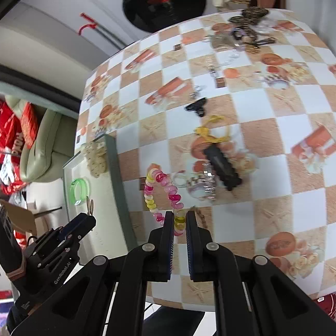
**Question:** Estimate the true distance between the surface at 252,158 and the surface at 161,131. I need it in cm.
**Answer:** Estimated: 17.4 cm.

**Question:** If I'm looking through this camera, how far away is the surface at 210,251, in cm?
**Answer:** The surface at 210,251 sits about 6.7 cm away.

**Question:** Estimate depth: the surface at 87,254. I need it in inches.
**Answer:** Depth: 14.0 in.

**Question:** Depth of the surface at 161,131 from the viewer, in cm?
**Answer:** Roughly 30.5 cm.

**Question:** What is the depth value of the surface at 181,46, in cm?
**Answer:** Somewhere near 32.0 cm.

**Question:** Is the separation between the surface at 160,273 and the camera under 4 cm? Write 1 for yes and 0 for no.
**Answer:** 0

